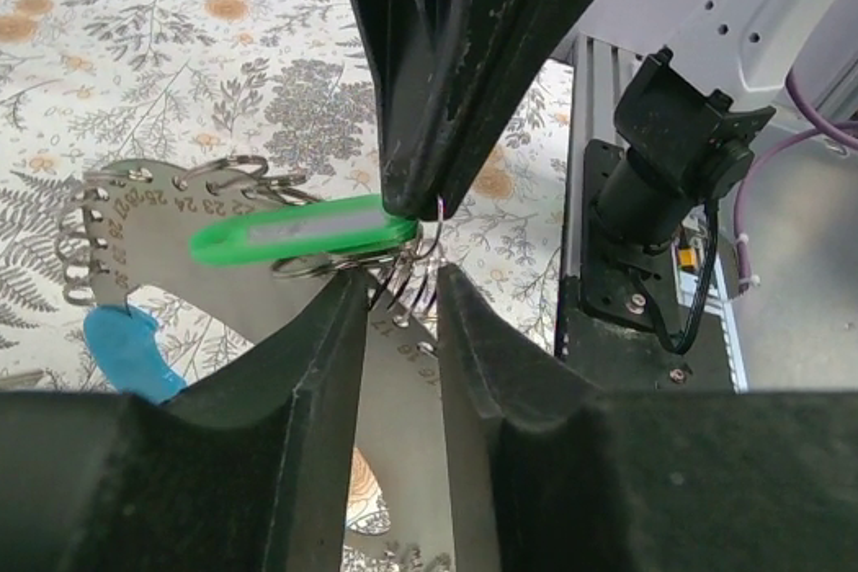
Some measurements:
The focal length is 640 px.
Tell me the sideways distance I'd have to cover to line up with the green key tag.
0.9 cm to the left
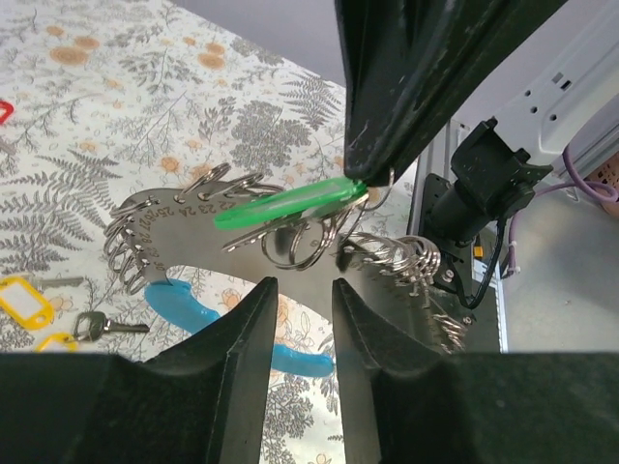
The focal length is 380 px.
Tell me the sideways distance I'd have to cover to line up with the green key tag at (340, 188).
1.2 cm to the right
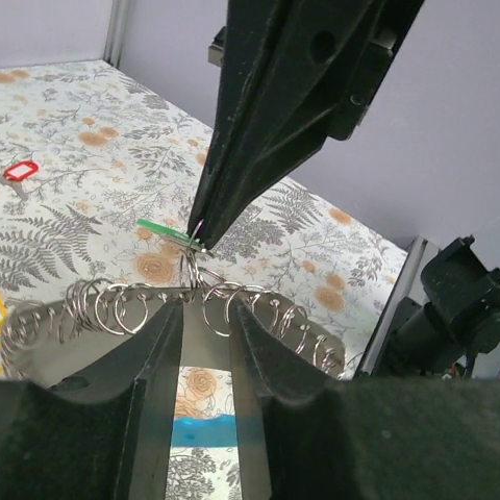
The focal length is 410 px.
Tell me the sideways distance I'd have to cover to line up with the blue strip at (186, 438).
1.7 cm to the left
